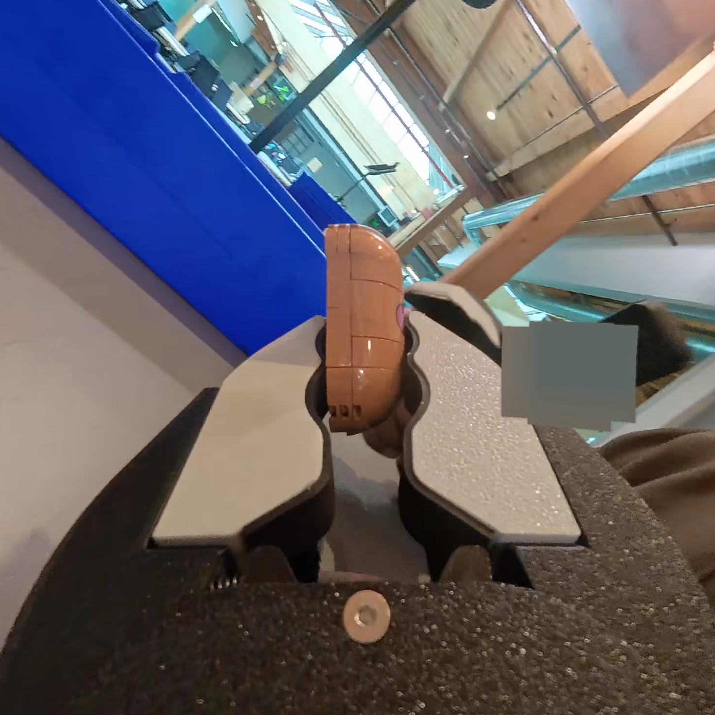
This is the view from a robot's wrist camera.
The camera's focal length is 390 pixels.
Operator: Based on this photo, what's the distance between pixel (437, 533) and the grey table at (27, 335)? Measure in millimeters. Format: JSON
Robot: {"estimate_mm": 181}
Operator: Based on this photo, what's the distance between the rounded brown lego assembly at (359, 325) and the brown sleeve at (714, 488)? Measure in millimeters. Format: JSON
Robot: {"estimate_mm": 359}
Operator: Based on this photo, what's the distance between pixel (557, 77) and pixel (550, 173)? Measure in millimeters. Format: JSON
Robot: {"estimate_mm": 1203}
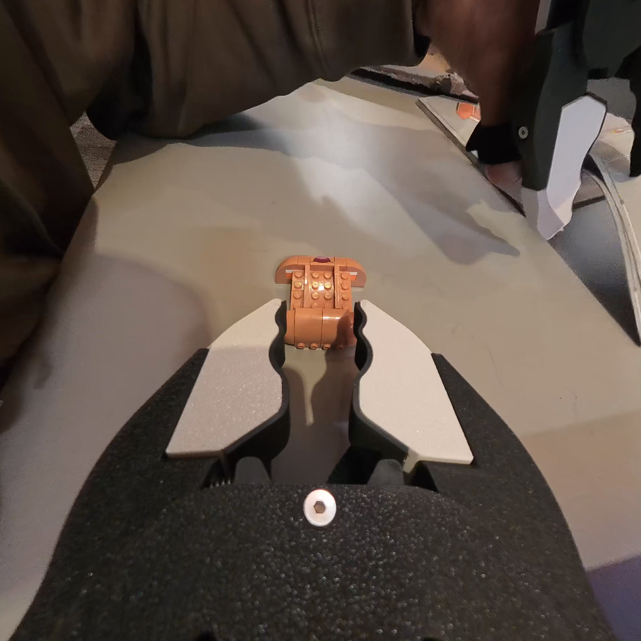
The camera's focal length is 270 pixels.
Operator: Based on this photo, what's the distance between pixel (595, 483) and the orange lego model at (321, 305)? Measure in millimeters. Format: JSON
Robot: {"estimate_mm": 182}
Operator: Based on this photo, what's the distance between pixel (74, 450) and pixel (550, 48)? Measure in millimeters. Format: JSON
Robot: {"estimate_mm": 290}
Operator: Based on this photo, what's the distance between pixel (236, 185) and pixel (180, 279)? Measure in millimeters. Format: JSON
Robot: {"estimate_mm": 104}
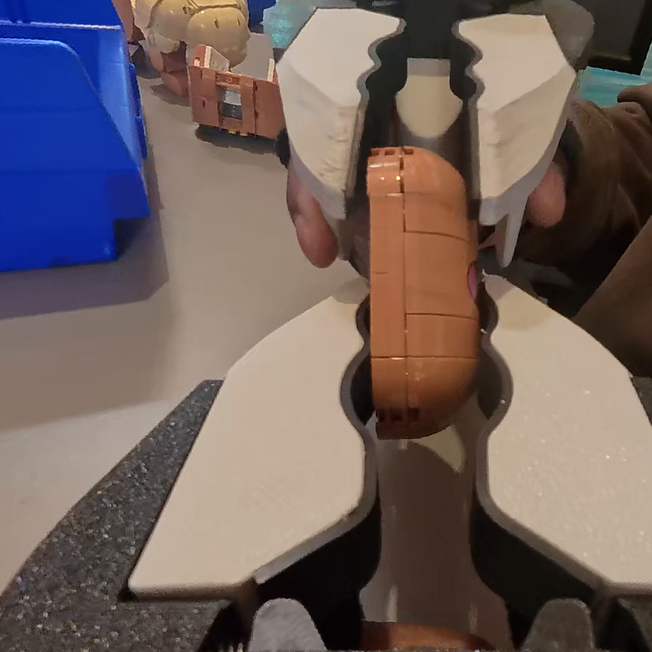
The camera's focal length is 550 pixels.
Operator: Based on this photo, what's the distance between the rounded brown lego assembly at (421, 294) and the small brown box build at (231, 97)? Measure in millimeters. Format: JSON
Robot: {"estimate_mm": 310}
Operator: Based on this photo, what's the distance between pixel (66, 549) and pixel (7, 533)? Measure in millimeters. Format: JSON
Robot: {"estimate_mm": 135}
Operator: Based on this photo, what's the distance between pixel (443, 273) and pixel (543, 101)? Measure in millimeters. Format: JSON
Robot: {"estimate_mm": 49}
